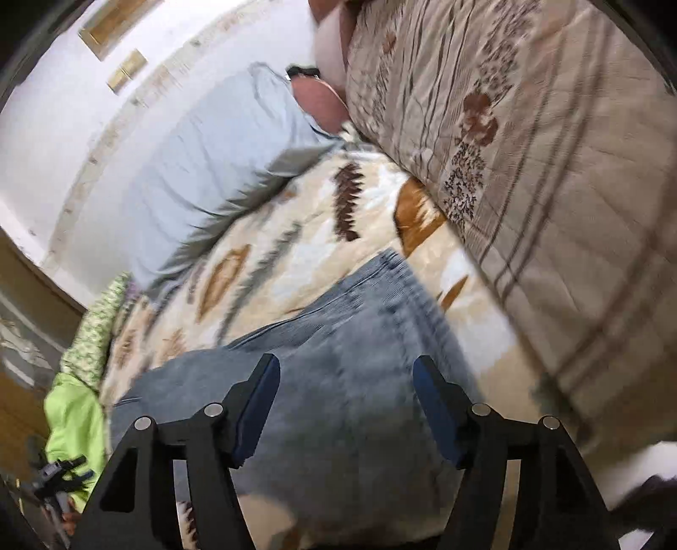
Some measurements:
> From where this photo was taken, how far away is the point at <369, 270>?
Roughly 9.9 in from the viewpoint.
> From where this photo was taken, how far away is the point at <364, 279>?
Roughly 9.7 in from the viewpoint.
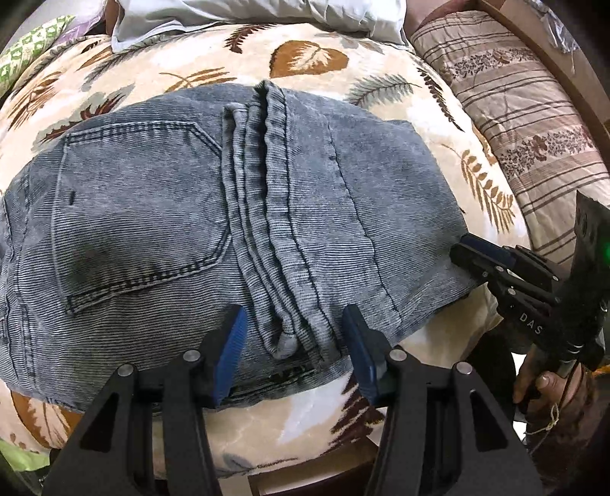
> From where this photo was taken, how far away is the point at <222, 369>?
Roughly 2.9 in from the viewpoint.
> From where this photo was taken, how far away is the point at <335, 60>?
Roughly 10.9 in from the viewpoint.
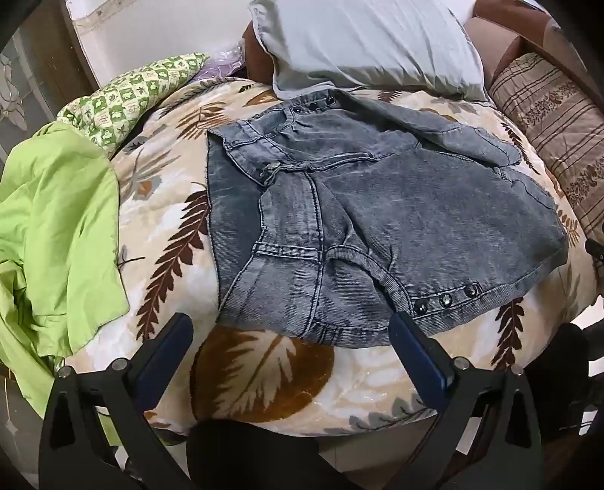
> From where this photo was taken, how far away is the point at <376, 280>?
Roughly 7.2 in from the viewpoint.
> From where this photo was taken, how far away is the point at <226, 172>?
Roughly 11.5 in from the viewpoint.
